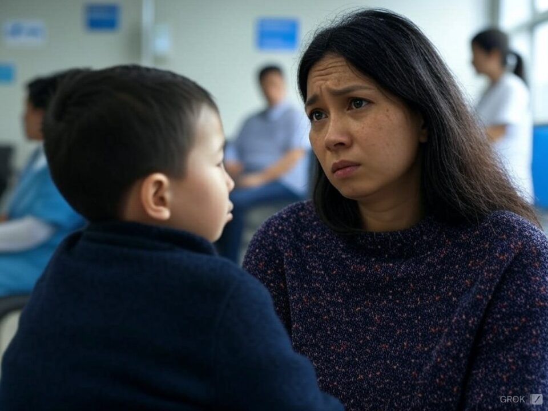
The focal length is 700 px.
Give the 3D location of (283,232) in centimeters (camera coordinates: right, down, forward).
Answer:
(2, 4, 118)

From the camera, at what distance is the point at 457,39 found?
582cm

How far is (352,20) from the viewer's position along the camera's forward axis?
1.10 metres

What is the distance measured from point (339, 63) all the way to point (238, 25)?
492cm

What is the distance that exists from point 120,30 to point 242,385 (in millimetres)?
5595

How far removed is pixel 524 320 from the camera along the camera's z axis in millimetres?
923

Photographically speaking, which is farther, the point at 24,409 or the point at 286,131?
the point at 286,131

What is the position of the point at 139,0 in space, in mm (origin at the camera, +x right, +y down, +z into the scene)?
(-1120, -1710, 5836)

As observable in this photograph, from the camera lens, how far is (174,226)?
0.74 meters

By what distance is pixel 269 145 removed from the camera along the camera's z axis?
4.63 meters

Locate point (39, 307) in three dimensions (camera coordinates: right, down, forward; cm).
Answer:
(-24, 10, 71)

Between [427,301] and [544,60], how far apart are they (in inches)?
192

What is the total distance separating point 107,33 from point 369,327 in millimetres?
5287

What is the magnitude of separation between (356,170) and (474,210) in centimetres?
18

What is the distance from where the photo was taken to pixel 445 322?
978mm

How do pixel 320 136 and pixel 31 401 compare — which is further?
pixel 320 136

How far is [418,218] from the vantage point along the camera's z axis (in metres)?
1.13

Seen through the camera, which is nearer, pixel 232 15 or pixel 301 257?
pixel 301 257

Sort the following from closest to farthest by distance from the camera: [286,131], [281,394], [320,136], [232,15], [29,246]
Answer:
[281,394], [320,136], [29,246], [286,131], [232,15]

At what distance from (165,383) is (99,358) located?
7 centimetres

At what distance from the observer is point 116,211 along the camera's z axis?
73 cm

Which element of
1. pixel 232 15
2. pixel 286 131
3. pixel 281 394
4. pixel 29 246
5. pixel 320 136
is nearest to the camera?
pixel 281 394

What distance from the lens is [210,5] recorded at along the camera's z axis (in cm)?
580
